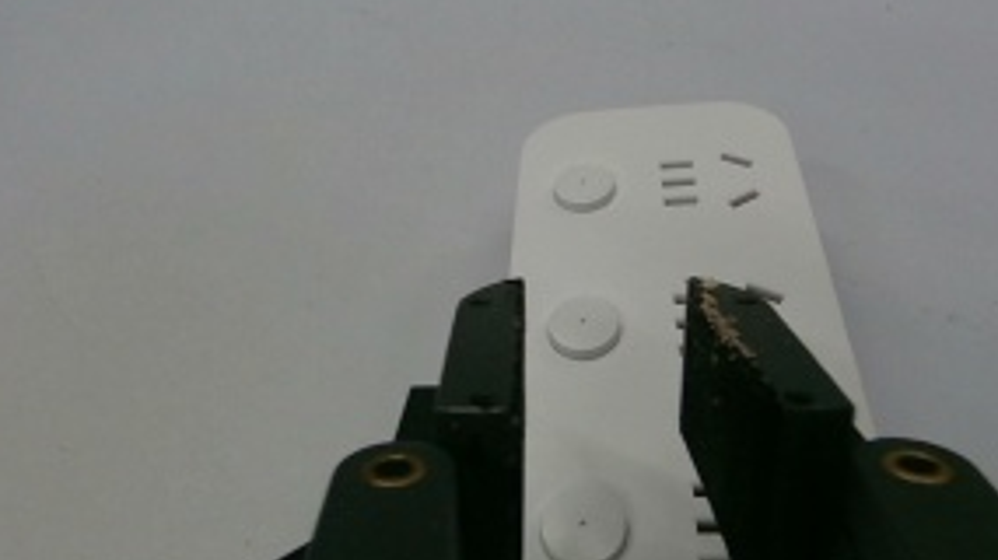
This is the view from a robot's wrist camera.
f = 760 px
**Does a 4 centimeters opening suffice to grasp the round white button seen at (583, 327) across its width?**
Yes

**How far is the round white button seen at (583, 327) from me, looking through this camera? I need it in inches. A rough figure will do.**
6 inches

